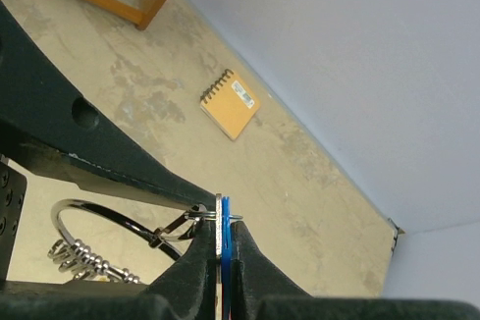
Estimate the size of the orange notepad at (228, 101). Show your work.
Actual size ~ 8.5 cm
Opposite edges: (212, 84), (248, 121)
Apparent size = sqrt((248 - 212)**2 + (121 - 84)**2) = 52 px
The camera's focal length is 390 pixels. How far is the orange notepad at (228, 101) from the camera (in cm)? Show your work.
Depth = focal length * actual size / apparent size = 390 * 8.5 / 52 = 63.8 cm
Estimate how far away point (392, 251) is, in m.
0.810
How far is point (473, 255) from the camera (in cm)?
70.7
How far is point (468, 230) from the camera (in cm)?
75.7
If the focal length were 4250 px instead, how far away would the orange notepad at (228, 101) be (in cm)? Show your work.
Depth = focal length * actual size / apparent size = 4250 * 8.5 / 52 = 694.7 cm
